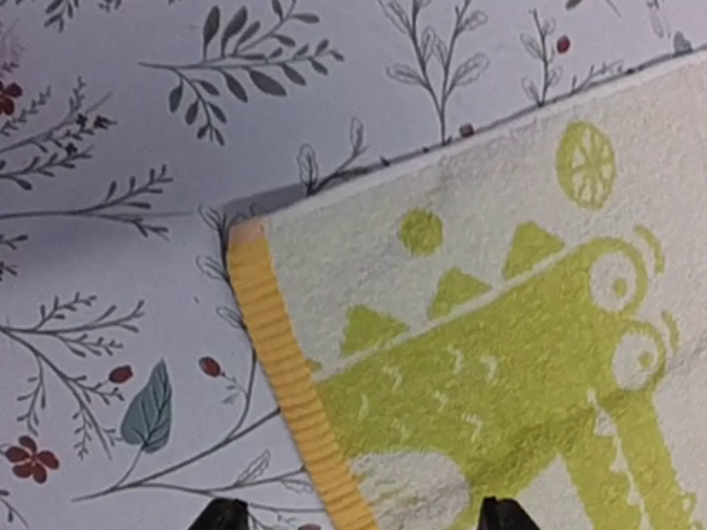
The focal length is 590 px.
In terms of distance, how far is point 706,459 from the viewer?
9.33 inches

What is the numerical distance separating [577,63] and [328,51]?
0.099 m

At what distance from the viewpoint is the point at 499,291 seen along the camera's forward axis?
0.685ft

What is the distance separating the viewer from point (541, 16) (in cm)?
20.7

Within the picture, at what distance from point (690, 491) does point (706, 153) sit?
0.518ft

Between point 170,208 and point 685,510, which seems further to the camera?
point 685,510

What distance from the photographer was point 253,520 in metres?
0.199

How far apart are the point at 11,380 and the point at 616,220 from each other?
232 mm

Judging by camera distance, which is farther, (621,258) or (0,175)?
(621,258)

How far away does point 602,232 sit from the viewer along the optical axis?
0.217m

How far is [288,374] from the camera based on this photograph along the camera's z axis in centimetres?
19.7

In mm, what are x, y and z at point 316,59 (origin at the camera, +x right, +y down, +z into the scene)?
(-13, -70, 192)

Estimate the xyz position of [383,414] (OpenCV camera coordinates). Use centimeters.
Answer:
(1.1, 5.3, 20.4)

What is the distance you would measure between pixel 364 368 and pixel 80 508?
0.381 feet

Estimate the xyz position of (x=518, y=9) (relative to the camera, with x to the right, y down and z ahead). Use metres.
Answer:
(0.063, -0.097, 0.205)

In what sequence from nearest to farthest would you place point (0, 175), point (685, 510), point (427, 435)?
1. point (0, 175)
2. point (427, 435)
3. point (685, 510)

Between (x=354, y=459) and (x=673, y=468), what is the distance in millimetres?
149

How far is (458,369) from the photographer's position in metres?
0.208

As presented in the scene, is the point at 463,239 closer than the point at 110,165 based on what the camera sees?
No

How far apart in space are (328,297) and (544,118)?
10.3cm

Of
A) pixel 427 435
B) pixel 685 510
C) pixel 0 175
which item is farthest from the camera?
pixel 685 510

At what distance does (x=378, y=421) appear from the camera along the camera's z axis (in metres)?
0.204

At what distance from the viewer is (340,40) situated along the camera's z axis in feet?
0.633
